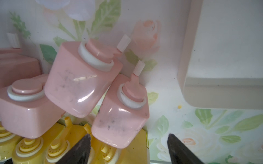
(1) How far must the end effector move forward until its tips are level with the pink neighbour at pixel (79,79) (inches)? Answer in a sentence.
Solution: The remaining forward travel before the fingers are even with the pink neighbour at pixel (79,79) is 0.5 in.
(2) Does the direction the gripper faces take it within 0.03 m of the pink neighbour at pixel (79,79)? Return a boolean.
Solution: False
